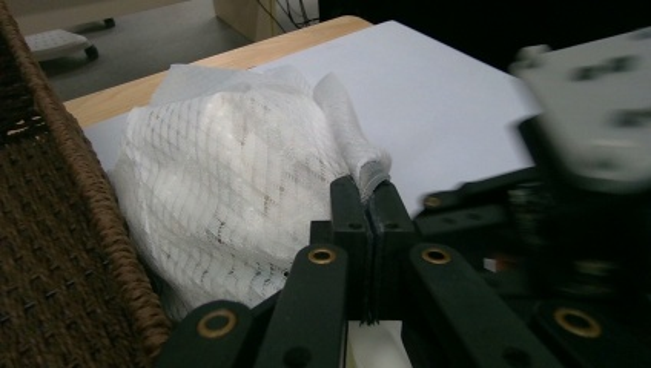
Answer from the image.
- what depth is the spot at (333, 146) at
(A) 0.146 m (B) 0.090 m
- (A) 0.146 m
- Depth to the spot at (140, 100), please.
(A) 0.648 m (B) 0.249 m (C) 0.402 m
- (C) 0.402 m
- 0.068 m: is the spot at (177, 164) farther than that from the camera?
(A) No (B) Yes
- (B) Yes
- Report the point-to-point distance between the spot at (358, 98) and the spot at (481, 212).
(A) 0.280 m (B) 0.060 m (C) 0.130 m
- (A) 0.280 m
